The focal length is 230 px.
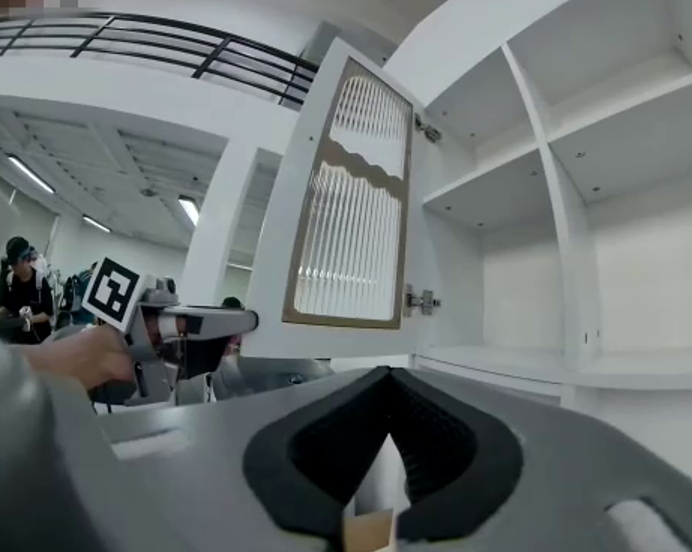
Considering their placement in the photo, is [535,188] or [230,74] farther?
[230,74]

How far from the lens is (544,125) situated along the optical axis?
0.22 m

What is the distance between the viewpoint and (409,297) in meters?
0.42

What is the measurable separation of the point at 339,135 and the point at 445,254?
0.34 meters

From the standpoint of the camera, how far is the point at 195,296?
1.22 metres

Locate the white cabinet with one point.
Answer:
(661, 362)

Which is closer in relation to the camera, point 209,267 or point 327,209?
point 327,209

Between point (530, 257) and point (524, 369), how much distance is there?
32.3 centimetres

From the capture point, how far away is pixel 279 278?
0.34 metres

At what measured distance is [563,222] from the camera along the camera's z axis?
189mm

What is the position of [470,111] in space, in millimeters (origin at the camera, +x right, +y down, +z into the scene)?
(322, -451, 467)

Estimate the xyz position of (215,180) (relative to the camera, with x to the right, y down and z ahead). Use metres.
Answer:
(-0.835, -0.574, 1.304)

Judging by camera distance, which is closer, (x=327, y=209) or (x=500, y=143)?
(x=327, y=209)

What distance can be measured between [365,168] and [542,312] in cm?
48.1

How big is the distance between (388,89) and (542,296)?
62.3 centimetres

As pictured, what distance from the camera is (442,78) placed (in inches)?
30.55

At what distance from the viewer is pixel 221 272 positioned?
134.0 centimetres

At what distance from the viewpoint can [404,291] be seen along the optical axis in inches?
16.40
